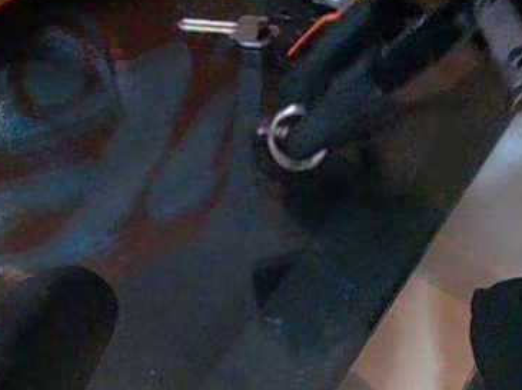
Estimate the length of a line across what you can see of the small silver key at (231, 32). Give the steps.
Actual size ≈ 4.2 cm
Edge pixels: (188, 32), (278, 32)
Size in the image = 278 - 188 = 90 px
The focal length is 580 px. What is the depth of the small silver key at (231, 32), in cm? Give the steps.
Depth = focal length × actual size / size in the image = 580 × 4.2 / 90 = 27.1 cm
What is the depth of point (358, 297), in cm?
21.7
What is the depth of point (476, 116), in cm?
24.6
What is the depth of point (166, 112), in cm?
25.0
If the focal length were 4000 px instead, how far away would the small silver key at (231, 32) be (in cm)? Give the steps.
Depth = focal length × actual size / size in the image = 4000 × 4.2 / 90 = 186.7 cm
